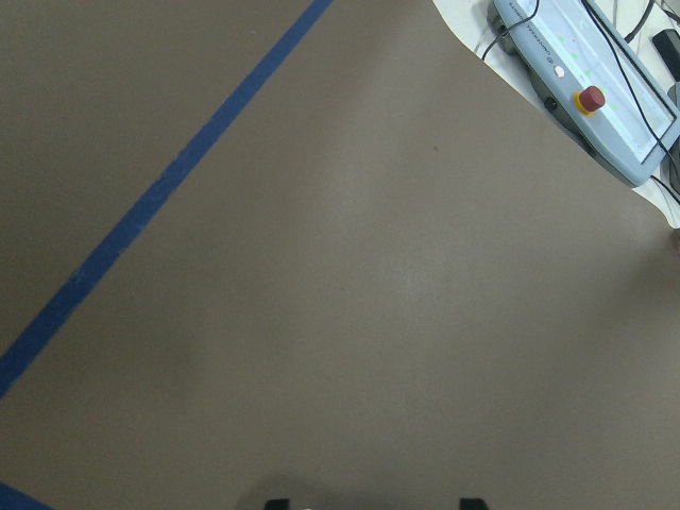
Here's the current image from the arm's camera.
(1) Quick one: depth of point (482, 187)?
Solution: It's roughly 35.3 cm from the lens.
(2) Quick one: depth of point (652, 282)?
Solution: It's roughly 41.2 cm from the lens.
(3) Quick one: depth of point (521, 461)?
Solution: It's roughly 28.7 cm from the lens.
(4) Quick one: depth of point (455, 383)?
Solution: It's roughly 28.5 cm from the lens.
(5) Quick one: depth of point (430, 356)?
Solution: It's roughly 28.4 cm from the lens.
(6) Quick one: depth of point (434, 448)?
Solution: It's roughly 26.4 cm from the lens.
